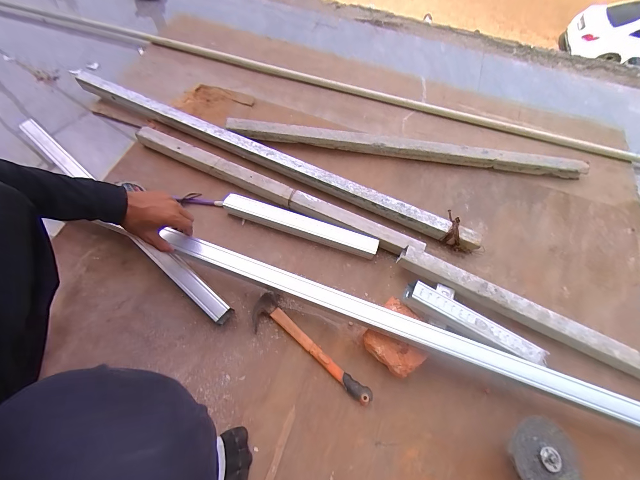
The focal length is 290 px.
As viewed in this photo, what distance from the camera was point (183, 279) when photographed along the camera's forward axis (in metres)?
0.542

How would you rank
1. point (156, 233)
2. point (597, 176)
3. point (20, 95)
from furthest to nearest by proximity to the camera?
point (20, 95) > point (597, 176) > point (156, 233)

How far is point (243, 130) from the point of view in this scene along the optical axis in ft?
2.339

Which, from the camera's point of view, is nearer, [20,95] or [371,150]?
[371,150]

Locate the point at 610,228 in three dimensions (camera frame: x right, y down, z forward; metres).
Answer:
(0.684, -0.026, 0.675)

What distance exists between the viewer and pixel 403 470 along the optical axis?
0.459 meters

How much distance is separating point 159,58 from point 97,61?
282 millimetres

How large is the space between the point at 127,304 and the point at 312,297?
1.218 ft

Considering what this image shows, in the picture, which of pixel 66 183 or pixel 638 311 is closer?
pixel 66 183

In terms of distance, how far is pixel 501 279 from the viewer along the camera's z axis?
0.615m

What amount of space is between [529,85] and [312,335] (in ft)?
3.312

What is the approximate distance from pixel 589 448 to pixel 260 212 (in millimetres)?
738

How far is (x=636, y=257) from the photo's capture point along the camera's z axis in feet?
2.113

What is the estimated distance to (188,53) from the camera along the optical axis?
90.0 cm

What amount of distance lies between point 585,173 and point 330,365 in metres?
0.808

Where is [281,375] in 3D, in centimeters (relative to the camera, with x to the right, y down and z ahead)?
(-6.9, 24.3, 51.6)

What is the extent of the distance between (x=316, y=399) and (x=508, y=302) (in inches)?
15.51

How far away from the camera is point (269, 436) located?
0.476 m

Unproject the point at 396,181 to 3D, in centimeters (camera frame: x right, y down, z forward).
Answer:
(19.3, -14.8, 72.2)

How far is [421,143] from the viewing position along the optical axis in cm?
71.6

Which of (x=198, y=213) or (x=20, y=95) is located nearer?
(x=198, y=213)

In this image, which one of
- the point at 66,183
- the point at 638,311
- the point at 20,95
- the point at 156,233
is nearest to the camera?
the point at 66,183

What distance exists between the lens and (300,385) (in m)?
0.509
